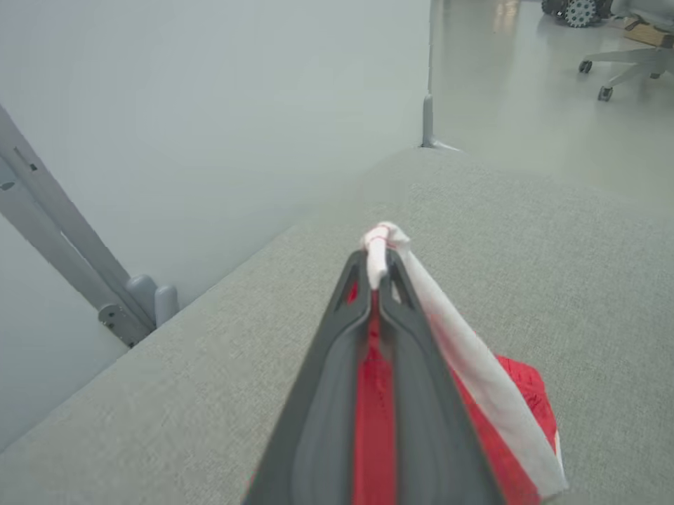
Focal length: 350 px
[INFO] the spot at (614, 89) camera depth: 1423 mm
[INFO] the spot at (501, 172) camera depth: 454 mm
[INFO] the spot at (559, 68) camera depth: 1662 mm
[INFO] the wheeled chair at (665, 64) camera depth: 1281 mm
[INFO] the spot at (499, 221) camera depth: 380 mm
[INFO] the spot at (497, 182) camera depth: 440 mm
